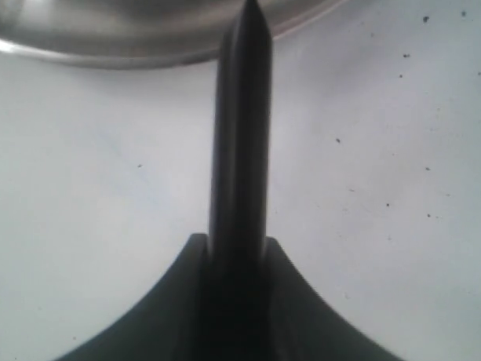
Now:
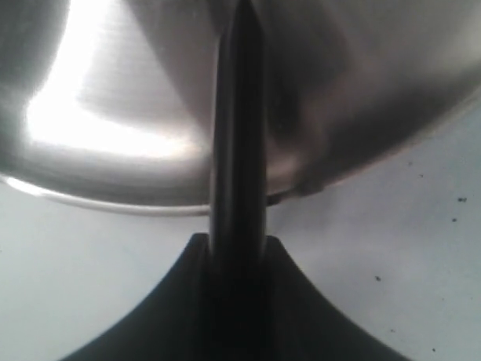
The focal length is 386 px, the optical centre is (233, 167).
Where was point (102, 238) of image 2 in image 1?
[77, 129]
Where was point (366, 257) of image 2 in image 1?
[322, 125]
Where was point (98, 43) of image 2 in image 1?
out of view
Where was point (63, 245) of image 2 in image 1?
[37, 140]
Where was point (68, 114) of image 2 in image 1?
out of view
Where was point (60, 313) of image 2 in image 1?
[37, 214]
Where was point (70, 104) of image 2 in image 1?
out of view
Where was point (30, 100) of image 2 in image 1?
out of view
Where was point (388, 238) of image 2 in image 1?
[339, 105]
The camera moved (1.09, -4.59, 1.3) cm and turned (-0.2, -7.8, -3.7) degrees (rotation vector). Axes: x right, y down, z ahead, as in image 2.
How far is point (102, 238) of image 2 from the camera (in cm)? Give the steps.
Same point in image 1: (77, 129)
Lens distortion: small
With the camera's turn undone = (77, 129) rotated by (0.2, 7.8, 3.7) degrees = (138, 121)
Parallax in y = 121 - 238 = -117 px
Pixels from centre = 121 - 167 = -46 px
Depth = (focal length * move down - pixels from centre * move ahead) / parallax = (386 * (-4.59) - (-46) * 1.3) / (-117) = (-1771.74 - (-59.8)) / (-117) = -1711.94 / (-117) = 14.6 cm
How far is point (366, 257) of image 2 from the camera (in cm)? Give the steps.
Same point in image 1: (322, 125)
Lens distortion: small
With the camera's turn undone = (322, 125) rotated by (0.2, 7.8, 3.7) degrees = (382, 130)
Parallax in y = 130 - 257 = -127 px
Pixels from centre = 130 - 167 = -37 px
Depth = (focal length * move down - pixels from centre * move ahead) / parallax = (386 * (-4.59) - (-37) * 1.3) / (-127) = (-1771.74 - (-48.1)) / (-127) = -1723.64 / (-127) = 13.6 cm
